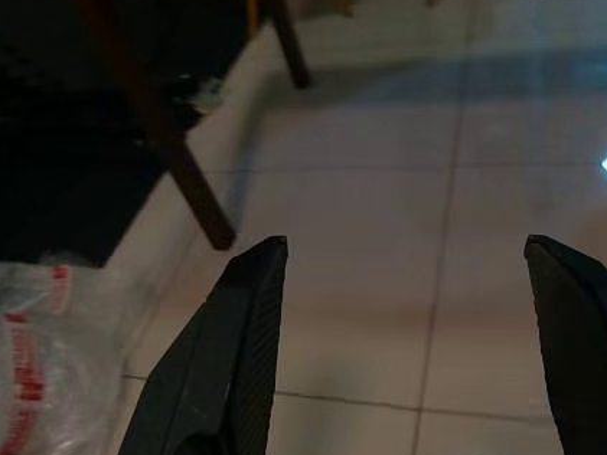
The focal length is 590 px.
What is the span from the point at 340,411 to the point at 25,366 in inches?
19.97

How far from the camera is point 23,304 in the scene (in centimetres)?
122.5

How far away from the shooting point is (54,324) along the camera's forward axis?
108.3 cm

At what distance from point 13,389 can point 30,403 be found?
3.6 centimetres

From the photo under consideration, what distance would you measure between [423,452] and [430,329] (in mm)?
200

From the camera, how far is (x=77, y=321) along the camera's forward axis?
3.707 ft

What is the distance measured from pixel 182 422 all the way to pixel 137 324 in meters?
1.147

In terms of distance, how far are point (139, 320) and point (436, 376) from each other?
585 millimetres

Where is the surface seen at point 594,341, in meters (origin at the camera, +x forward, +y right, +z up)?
(0.080, 0.040, -0.016)

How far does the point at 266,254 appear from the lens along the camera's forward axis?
0.333 ft

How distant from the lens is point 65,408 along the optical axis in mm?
998

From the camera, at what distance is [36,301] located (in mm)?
1227

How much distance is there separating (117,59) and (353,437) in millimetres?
688

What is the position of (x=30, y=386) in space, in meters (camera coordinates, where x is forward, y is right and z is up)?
(0.979, -0.428, -0.249)

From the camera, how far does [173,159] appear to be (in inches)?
42.87

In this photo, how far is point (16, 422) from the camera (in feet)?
3.125

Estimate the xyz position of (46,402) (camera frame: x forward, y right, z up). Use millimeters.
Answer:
(986, -406, -276)

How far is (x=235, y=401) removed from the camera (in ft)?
0.248
